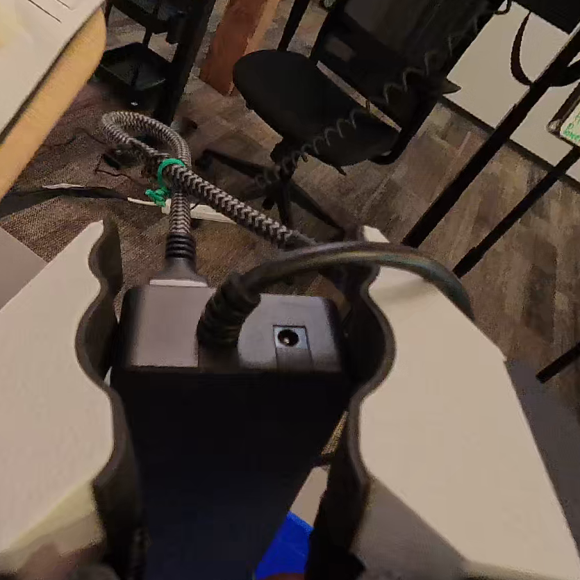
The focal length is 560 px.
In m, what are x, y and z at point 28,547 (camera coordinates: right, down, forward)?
(-0.030, 0.029, 0.061)

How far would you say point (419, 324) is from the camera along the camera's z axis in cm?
10.1

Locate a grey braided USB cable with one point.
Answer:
(180, 174)

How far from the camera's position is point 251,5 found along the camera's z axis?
250.9 cm

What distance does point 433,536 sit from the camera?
6.7 cm

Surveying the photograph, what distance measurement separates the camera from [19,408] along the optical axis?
0.077 m

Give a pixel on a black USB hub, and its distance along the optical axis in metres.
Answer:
(224, 397), 0.107 metres

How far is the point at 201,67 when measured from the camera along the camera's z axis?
9.013ft

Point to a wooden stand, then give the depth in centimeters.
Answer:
(71, 88), 36.6 centimeters

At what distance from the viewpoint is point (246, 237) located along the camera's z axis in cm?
206.9

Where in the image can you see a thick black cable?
(325, 253)

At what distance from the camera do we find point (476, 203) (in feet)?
10.731

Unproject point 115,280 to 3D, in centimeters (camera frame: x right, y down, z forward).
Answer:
(-4.0, -0.2, 12.3)

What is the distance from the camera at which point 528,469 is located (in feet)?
0.252
